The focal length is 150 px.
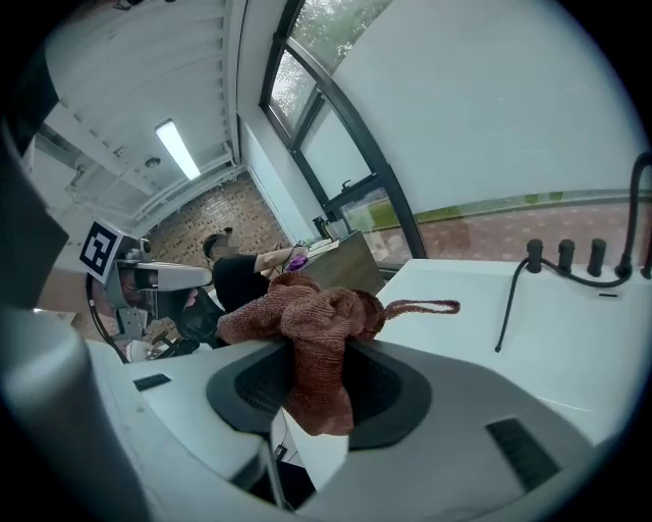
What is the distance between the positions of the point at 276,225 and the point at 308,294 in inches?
114.32

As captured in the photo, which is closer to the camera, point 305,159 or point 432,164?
point 432,164

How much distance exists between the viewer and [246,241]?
8.570 feet

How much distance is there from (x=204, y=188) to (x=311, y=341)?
3267mm

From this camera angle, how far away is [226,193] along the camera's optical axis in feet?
7.902

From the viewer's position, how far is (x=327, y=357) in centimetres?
7.8

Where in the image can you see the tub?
(569, 337)

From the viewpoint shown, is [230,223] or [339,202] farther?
[230,223]

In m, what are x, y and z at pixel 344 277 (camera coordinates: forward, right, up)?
(0.872, 0.122, -0.096)

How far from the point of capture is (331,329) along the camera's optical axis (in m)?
0.081

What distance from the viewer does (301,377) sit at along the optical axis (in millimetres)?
80

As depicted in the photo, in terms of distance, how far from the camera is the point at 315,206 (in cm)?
168.4

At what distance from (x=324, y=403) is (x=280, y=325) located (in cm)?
5.7

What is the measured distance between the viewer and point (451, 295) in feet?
1.544

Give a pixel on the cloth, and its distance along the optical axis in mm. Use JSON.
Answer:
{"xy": [315, 327], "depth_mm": 80}

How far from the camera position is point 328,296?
8.9 cm

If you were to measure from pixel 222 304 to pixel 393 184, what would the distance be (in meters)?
1.413

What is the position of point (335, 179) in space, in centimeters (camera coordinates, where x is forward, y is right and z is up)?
(136.5, 11.6, 77.4)

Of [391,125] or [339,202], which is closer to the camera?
[391,125]
